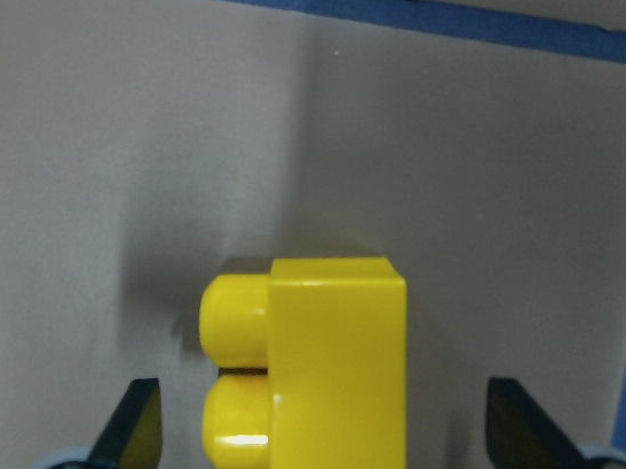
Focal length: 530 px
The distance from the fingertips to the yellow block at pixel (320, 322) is 27 mm.
